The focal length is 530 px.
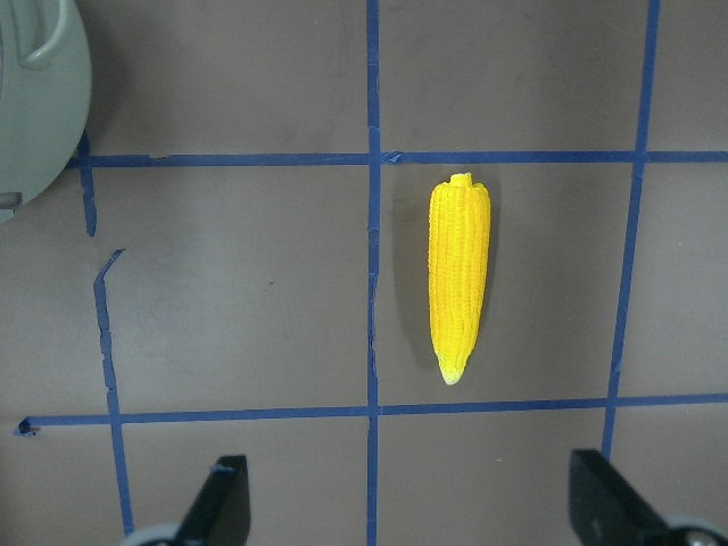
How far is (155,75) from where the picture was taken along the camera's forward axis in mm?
428

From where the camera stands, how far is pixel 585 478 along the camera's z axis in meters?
0.134

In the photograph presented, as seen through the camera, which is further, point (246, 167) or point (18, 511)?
point (18, 511)

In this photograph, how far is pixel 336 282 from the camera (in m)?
0.477

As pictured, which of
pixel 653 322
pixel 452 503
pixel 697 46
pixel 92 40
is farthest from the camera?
pixel 452 503

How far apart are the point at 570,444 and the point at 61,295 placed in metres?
0.503

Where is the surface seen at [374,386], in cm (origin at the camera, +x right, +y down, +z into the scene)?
(0.9, 10.6, 50.4)

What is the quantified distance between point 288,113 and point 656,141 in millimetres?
322

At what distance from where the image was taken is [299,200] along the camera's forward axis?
45.8cm

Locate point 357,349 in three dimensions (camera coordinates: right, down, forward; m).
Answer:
(-0.007, 0.070, 0.494)

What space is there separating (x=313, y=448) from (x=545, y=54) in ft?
1.361

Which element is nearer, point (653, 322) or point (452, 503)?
point (653, 322)

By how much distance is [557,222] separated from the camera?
476 mm

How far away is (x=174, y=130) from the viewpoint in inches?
17.26

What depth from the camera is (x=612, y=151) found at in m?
0.463

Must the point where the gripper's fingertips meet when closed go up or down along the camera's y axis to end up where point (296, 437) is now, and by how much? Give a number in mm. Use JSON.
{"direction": "down", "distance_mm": 100}

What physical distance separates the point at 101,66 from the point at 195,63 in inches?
2.93

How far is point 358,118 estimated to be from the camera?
0.444 meters

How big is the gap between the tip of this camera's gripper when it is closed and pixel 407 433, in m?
0.372

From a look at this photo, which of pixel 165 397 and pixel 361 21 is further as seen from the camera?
pixel 165 397

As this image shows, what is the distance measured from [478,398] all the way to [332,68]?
0.330 meters

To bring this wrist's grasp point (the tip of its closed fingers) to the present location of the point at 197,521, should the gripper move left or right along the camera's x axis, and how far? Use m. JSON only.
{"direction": "left", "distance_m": 0.048}

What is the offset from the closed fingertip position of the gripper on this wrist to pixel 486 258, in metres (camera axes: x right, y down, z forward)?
(0.090, -0.072, 0.288)

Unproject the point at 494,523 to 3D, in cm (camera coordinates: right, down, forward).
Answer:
(13.4, 25.9, 54.9)

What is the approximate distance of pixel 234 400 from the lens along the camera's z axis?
500 mm

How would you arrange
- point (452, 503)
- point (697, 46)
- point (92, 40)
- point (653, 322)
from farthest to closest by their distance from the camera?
point (452, 503) > point (653, 322) > point (697, 46) > point (92, 40)

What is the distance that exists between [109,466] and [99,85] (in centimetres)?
35.0
